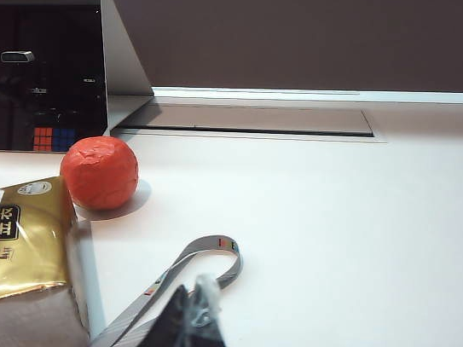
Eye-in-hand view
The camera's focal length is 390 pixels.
Would the orange ball at pixel [99, 172] remain out of reach after the fingertips travel 50cm straight toward it? Write 1 for yes and 0 for no.
0
Which way — right or left — should the gripper move to line up with the tissue box at pixel [23, 245]?
left
From the camera's view, to reach the lanyard at pixel [202, 244], which way must the orange ball at pixel [99, 172] travel horizontally?
right
As seen in the frame, should the orange ball at pixel [99, 172] be carried up or down to reach the tissue box at pixel [23, 245]?
down
Up or down in the image: which way must the lanyard at pixel [202, 244] move to reach the orange ball at pixel [99, 172]?
up
